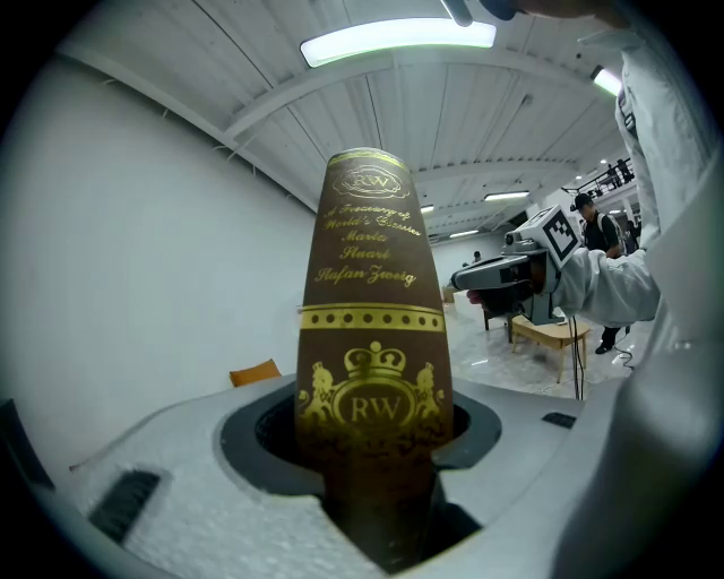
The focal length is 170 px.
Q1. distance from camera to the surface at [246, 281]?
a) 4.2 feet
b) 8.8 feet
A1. a) 4.2 feet

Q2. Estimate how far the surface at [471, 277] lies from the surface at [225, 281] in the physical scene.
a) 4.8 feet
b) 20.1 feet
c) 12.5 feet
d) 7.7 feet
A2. a) 4.8 feet

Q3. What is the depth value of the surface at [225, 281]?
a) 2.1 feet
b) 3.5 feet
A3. b) 3.5 feet

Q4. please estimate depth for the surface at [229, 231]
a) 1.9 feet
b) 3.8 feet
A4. b) 3.8 feet

